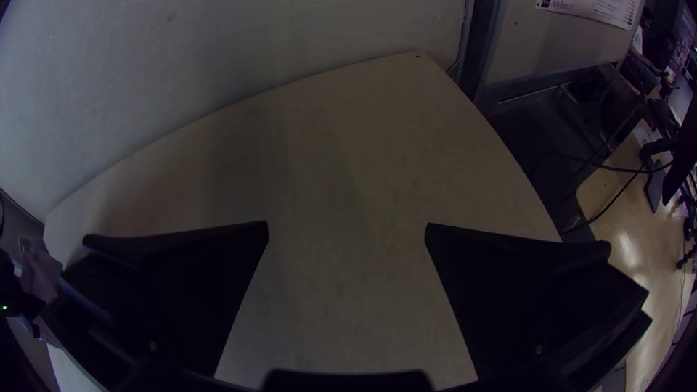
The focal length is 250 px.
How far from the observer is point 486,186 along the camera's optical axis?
0.849 ft

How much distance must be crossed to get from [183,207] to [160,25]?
0.879ft

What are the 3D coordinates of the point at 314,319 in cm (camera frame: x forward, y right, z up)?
(20.7, -3.2, -14.8)

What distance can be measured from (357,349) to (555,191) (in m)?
1.387

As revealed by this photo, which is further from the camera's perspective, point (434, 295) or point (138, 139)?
point (138, 139)

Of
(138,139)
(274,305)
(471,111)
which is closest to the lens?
(274,305)

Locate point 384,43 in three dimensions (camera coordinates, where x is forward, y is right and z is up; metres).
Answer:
(0.398, 0.065, 0.213)

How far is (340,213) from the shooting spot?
0.264 m

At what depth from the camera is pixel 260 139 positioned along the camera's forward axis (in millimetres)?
333

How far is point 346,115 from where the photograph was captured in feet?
1.109

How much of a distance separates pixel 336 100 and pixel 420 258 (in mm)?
244

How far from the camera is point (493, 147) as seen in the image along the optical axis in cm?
28.4

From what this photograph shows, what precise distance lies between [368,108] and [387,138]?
0.058 metres

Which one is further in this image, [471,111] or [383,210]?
[471,111]

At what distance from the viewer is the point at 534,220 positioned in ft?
0.743

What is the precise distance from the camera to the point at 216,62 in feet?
1.081

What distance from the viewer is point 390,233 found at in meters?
0.246

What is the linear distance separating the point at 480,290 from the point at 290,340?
21.1 cm

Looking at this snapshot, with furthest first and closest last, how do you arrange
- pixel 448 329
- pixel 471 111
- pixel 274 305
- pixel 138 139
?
pixel 138 139 → pixel 471 111 → pixel 274 305 → pixel 448 329

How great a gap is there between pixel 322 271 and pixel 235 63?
12.86 inches

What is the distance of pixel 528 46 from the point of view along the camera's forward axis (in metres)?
0.462

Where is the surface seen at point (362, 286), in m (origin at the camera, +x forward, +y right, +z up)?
(0.221, 0.015, -0.117)
